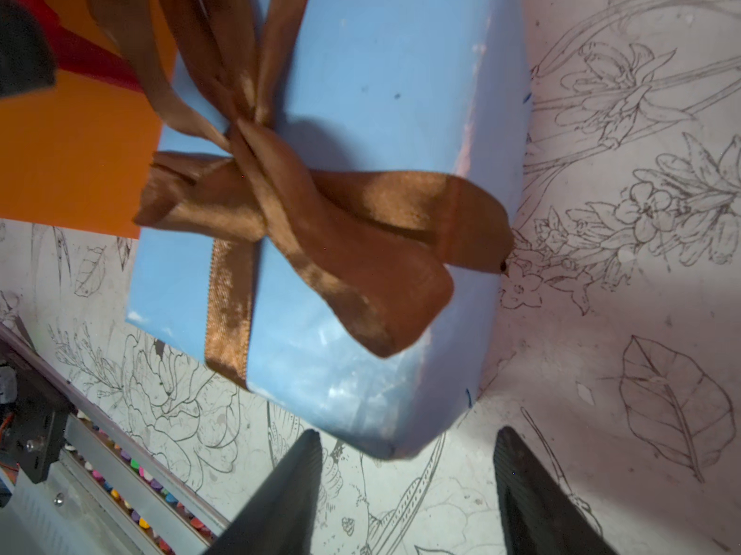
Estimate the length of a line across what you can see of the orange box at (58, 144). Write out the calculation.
Physical size ≈ 8.5 cm
Edges: (47, 223), (69, 73)
Size in the image = √((69 − 47)² + (223 − 73)²) = 152 px
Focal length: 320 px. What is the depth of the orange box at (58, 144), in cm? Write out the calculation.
Depth = focal length × physical size / size in the image = 320 × 8.5 / 152 = 17.9 cm
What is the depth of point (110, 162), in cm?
18.8
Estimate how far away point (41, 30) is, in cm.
6.7
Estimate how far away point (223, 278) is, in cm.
10.4
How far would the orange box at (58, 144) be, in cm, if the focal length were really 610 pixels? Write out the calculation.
Depth = focal length × physical size / size in the image = 610 × 8.5 / 152 = 34.1 cm
